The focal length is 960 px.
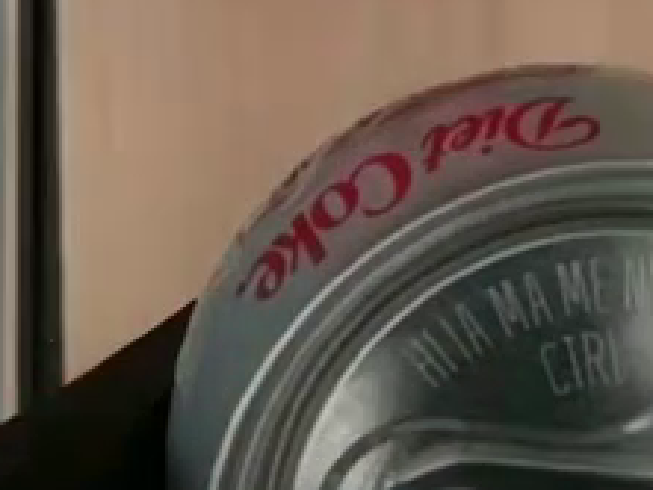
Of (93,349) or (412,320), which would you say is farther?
(93,349)

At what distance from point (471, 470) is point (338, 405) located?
1.0 centimetres

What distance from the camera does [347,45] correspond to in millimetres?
199

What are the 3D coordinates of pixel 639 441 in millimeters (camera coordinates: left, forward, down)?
(-22, 66, 14)

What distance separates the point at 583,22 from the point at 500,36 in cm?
1.7

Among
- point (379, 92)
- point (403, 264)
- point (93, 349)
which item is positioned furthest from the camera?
point (93, 349)

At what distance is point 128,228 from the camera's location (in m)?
0.22

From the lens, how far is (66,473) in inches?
2.69

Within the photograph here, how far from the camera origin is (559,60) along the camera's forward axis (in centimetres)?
18.7

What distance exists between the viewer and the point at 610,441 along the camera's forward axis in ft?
0.22

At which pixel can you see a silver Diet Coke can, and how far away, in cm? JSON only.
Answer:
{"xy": [604, 402], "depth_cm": 6.6}

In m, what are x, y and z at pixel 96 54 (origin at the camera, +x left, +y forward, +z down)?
(0.050, 0.215, -0.043)

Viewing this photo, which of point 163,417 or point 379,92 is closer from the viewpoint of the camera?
point 163,417

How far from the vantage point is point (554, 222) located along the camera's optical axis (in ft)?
0.21

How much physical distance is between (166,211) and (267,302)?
5.69 inches

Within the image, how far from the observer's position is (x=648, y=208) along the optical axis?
0.06 meters

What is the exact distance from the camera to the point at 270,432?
69 mm
